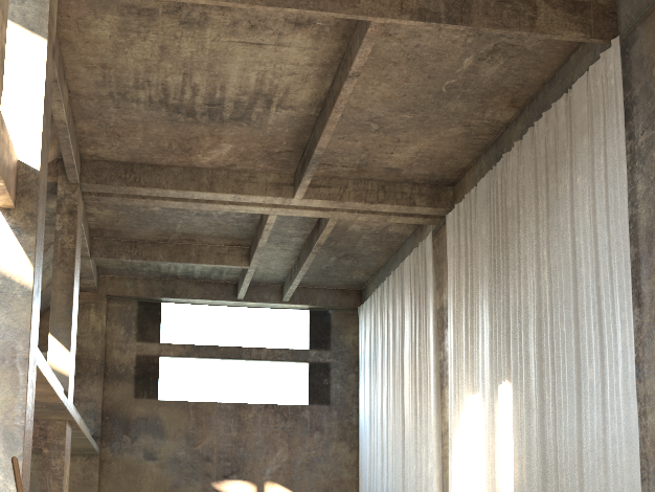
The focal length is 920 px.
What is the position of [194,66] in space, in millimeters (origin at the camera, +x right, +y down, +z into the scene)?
(-2238, -2955, 15918)

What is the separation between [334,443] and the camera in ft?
92.9

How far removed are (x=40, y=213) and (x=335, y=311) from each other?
60.1 feet

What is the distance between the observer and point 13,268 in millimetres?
11429

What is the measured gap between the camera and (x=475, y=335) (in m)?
18.4

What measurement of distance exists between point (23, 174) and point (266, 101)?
6.21 metres

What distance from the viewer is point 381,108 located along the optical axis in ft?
57.1

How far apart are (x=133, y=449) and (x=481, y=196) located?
14147mm

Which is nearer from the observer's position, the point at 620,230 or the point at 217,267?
the point at 620,230

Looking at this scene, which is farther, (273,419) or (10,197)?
(273,419)

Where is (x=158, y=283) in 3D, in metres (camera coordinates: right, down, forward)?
(-5.23, 1.15, 28.45)

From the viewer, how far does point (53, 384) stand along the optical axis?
46.0 ft

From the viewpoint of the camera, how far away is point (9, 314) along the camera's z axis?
11.2 metres

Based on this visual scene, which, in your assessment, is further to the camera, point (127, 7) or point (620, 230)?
point (127, 7)

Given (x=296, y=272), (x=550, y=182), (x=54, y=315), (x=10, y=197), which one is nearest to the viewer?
(x=10, y=197)

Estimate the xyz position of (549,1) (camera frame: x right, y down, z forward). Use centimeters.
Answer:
(318, -345, 1403)

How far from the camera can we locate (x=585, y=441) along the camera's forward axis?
1334 centimetres

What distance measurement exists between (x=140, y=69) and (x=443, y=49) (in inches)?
198

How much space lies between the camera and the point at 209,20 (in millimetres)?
14577

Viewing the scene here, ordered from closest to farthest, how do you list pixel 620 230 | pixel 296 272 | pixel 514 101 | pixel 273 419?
pixel 620 230 < pixel 514 101 < pixel 296 272 < pixel 273 419

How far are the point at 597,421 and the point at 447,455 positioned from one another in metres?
7.35

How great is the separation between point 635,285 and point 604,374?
133cm

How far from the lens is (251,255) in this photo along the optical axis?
977 inches
